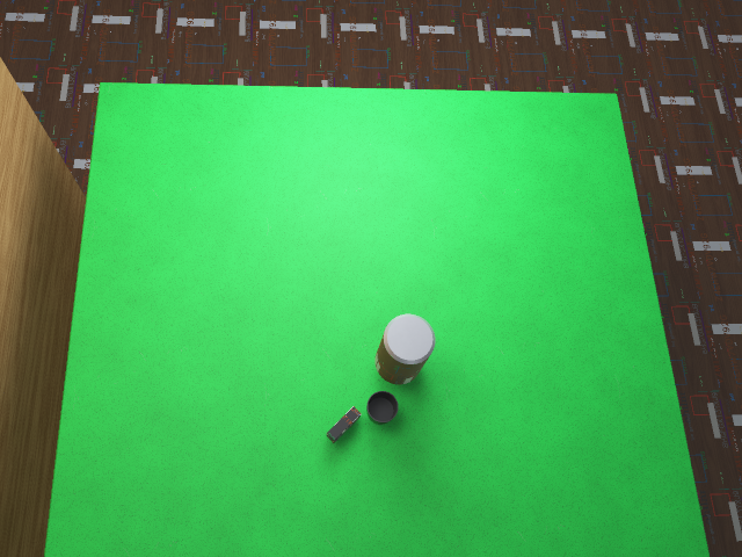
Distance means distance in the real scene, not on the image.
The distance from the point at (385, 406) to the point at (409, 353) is 12.4 centimetres.
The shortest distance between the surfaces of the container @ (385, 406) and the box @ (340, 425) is 0.8 centimetres.
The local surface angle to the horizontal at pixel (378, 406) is 1°.
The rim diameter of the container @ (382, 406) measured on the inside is 3.9 centimetres.
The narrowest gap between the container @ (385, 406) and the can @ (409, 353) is 2.0 centimetres.
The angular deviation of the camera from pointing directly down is 22°.
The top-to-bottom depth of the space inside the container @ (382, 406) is 2.7 centimetres.
